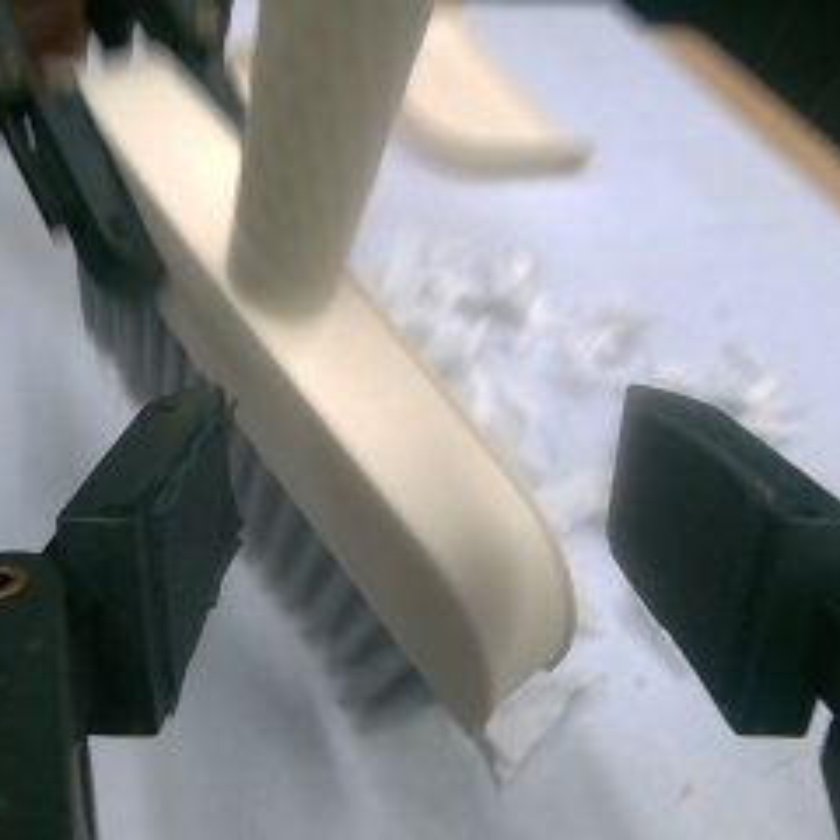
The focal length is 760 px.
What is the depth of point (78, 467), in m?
0.25
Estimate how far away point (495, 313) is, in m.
0.34
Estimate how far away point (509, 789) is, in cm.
21.3
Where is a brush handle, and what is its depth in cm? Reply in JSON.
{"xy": [334, 43], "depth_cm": 8.4}
